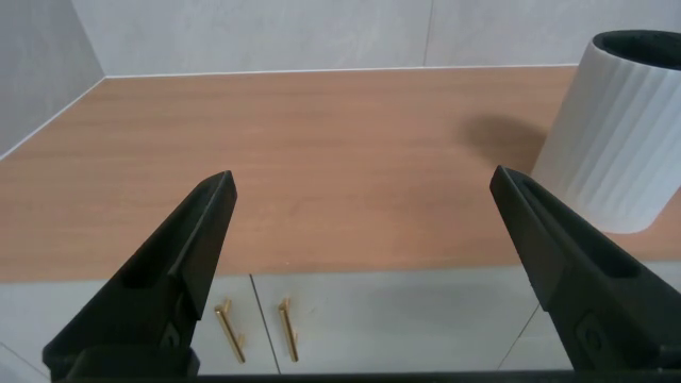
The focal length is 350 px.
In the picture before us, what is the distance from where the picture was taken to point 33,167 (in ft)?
1.781

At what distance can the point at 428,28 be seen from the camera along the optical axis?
0.789 meters

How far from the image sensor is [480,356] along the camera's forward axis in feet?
1.996

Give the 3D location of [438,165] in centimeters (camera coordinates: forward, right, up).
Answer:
(52.5, 15.6, 4.7)

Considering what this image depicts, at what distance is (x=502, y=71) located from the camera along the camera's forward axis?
829 millimetres

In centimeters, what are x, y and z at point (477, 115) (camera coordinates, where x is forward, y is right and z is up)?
(65.4, 26.9, 15.5)

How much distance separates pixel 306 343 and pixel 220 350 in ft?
0.441

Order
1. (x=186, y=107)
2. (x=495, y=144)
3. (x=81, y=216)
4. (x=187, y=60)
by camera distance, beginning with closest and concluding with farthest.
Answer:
(x=81, y=216) < (x=495, y=144) < (x=186, y=107) < (x=187, y=60)

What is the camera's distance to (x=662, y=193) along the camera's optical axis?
1.231ft

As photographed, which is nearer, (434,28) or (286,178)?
(286,178)

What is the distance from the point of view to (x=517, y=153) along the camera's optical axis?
54.6 cm

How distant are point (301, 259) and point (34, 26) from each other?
708 mm

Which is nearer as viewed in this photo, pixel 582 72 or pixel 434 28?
pixel 582 72

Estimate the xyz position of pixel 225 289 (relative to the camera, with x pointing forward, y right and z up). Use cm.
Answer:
(41.6, -13.4, -11.3)

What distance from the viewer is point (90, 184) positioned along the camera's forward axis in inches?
19.84

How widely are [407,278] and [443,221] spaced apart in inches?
3.33

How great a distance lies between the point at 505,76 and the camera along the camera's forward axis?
81.1 centimetres

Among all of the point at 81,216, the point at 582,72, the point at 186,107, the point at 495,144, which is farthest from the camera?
the point at 186,107

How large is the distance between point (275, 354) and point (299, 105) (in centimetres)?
46.2

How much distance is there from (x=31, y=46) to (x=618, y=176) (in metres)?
0.952

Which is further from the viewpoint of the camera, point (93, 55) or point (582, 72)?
point (93, 55)

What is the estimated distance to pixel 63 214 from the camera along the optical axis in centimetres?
45.7

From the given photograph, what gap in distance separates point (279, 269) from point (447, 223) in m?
0.212
